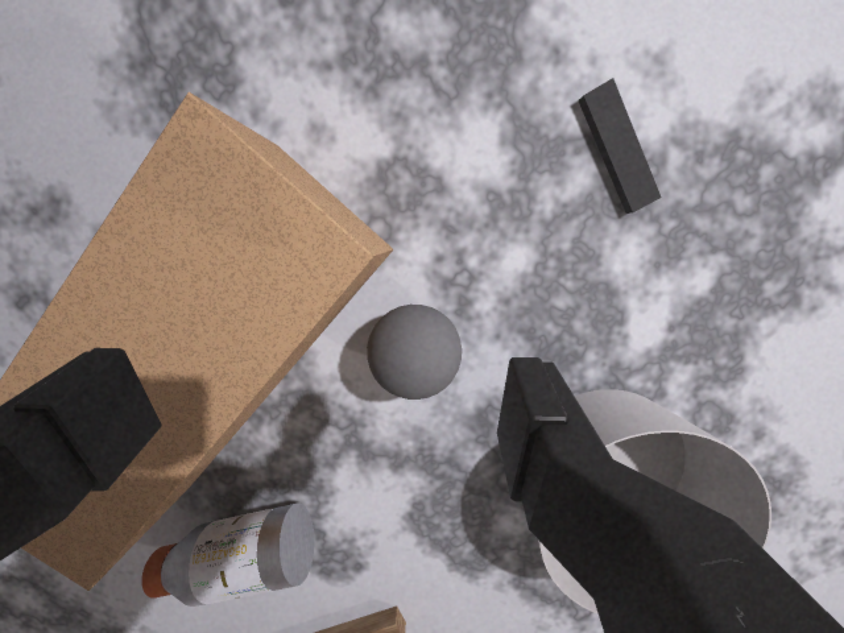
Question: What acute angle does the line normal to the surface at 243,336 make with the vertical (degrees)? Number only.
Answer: 0

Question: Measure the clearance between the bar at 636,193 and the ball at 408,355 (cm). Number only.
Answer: 12.1

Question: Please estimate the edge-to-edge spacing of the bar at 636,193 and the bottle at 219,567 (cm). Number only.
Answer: 28.5

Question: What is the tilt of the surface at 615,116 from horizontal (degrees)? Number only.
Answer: 0

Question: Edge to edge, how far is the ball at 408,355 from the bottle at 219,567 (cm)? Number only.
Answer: 11.5

